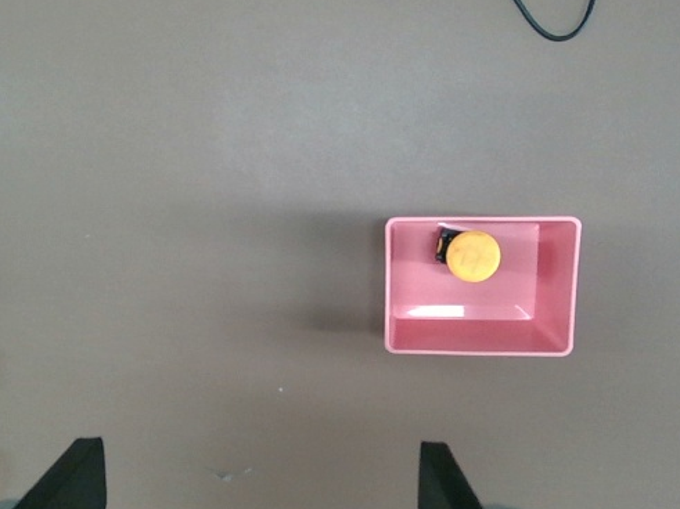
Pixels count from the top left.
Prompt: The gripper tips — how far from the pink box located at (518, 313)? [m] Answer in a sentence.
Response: The straight-line distance between the gripper tips and the pink box located at (518, 313) is 0.378 metres.

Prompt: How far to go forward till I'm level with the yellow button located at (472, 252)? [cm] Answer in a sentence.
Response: The forward distance from the fingertips along the gripper's axis to the yellow button located at (472, 252) is 23.6 centimetres.

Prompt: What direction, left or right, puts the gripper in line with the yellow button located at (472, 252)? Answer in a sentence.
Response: For alignment with the yellow button located at (472, 252), the direction of travel is right.

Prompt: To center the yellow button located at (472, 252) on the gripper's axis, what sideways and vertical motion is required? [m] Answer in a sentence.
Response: To line the gripper up with the yellow button located at (472, 252) in its own frame, it should move 0.139 metres to the right and 0.039 metres up.

